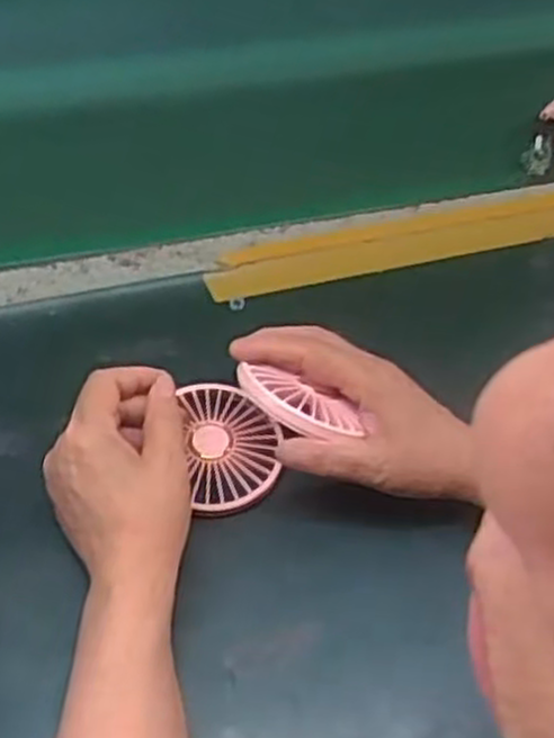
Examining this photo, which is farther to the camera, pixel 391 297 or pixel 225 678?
pixel 391 297

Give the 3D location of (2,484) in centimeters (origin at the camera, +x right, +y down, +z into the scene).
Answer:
(-16.2, 6.9, 52.5)

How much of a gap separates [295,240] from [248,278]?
0.164 feet

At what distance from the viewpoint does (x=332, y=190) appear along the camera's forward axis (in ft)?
2.561

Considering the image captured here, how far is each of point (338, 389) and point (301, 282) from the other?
14.5 centimetres

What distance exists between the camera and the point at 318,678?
1.553 ft

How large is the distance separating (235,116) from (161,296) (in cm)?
21.7

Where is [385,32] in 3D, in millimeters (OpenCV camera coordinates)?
(97, -302, 832)

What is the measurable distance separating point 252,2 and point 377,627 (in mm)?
642

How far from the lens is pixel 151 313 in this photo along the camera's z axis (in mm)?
598

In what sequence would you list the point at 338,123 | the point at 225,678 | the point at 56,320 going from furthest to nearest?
the point at 338,123 → the point at 56,320 → the point at 225,678

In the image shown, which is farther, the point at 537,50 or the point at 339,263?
the point at 537,50

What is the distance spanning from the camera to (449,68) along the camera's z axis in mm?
793

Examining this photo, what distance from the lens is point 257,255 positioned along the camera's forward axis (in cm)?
63.6

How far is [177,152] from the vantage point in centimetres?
74.3

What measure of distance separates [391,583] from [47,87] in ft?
1.563

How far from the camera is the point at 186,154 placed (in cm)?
74.6

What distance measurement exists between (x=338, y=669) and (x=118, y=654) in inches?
5.05

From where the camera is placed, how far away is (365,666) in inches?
18.94

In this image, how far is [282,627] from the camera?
0.489 meters

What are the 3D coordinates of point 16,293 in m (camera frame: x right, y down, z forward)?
(-0.174, -0.050, 0.601)

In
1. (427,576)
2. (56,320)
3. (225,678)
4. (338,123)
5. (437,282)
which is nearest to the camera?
(225,678)

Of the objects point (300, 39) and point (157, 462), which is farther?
point (300, 39)
